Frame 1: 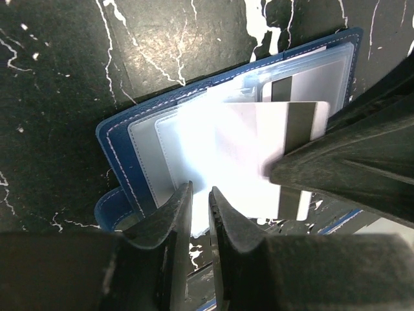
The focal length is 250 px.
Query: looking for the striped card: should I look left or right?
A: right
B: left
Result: A: right
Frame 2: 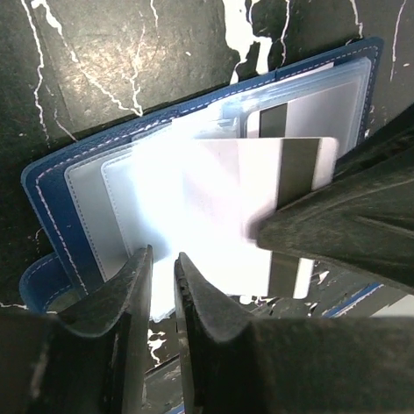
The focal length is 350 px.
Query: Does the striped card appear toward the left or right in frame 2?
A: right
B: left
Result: A: right
